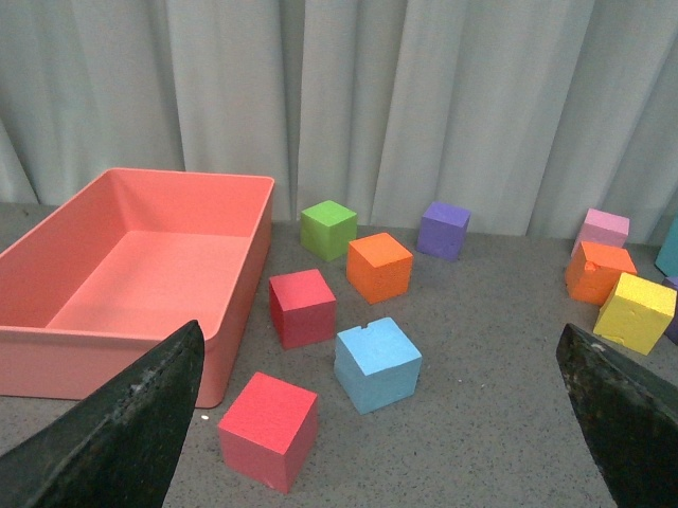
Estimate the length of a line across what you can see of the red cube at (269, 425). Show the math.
Real size ≈ 7.8 cm
Endpoints: (246, 474), (289, 385)
Size in the image = √((289 − 246)² + (474 − 385)²) = 99 px
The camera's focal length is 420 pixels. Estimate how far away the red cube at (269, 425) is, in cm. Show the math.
Distance = focal length × real size ÷ size in the image = 420 × 7.8 ÷ 99 = 33.1 cm
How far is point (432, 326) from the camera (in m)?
0.52
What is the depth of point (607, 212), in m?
0.70
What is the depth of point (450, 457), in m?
0.38
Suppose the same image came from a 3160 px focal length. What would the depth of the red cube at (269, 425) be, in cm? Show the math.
Distance = focal length × real size ÷ size in the image = 3160 × 7.8 ÷ 99 = 249.0 cm
